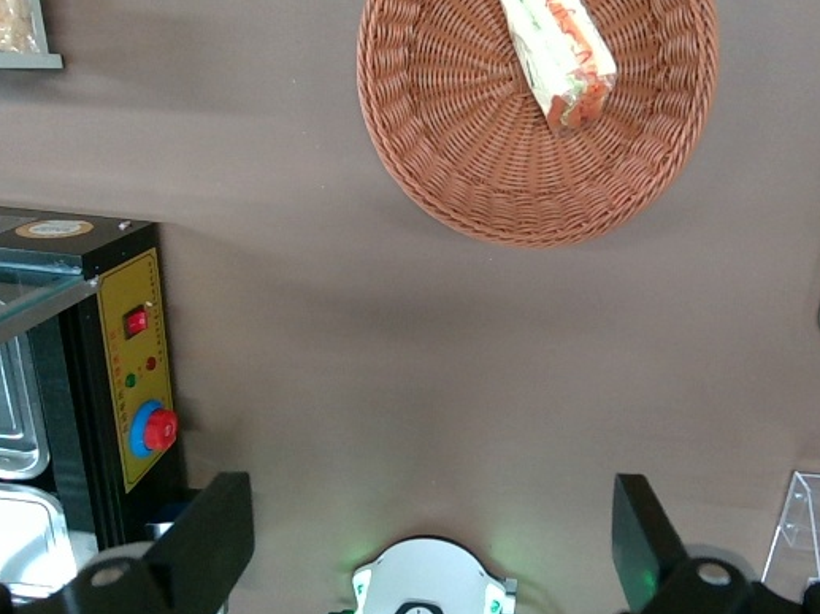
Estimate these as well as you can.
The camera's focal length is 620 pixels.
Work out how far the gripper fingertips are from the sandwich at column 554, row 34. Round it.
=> About 37 centimetres
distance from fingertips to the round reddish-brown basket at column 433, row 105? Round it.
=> About 45 centimetres
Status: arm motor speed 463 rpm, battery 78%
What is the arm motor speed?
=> 463 rpm
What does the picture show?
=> A robot gripper is over a grey-brown surface with a wrapped food item in a round wicker basket, a black machine with a yellow control panel on the left, and a clear plastic container at the lower right.
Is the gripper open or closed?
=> The gripper is open.
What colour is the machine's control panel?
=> Yellow
